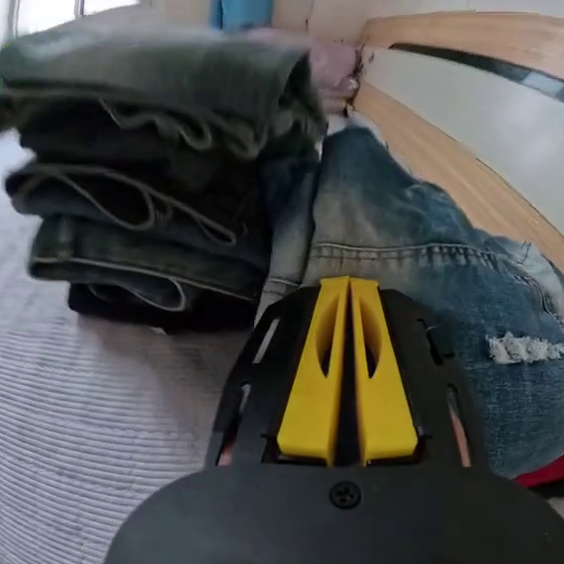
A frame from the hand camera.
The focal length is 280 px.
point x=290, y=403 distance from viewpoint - 6.9 cm.
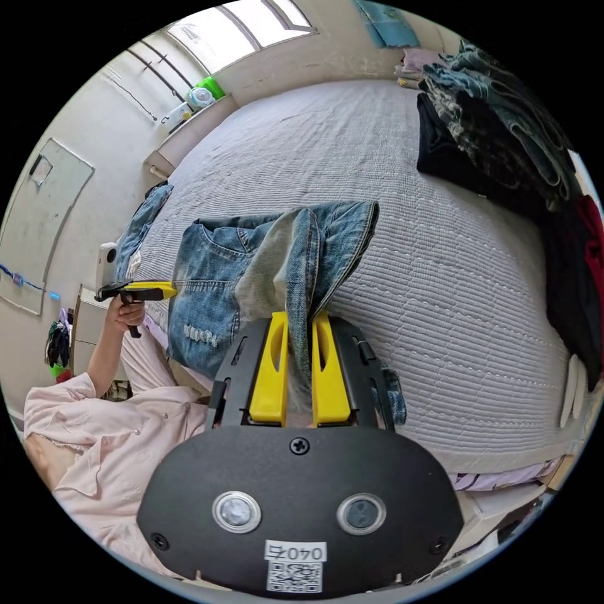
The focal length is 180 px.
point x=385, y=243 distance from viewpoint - 24.7 cm.
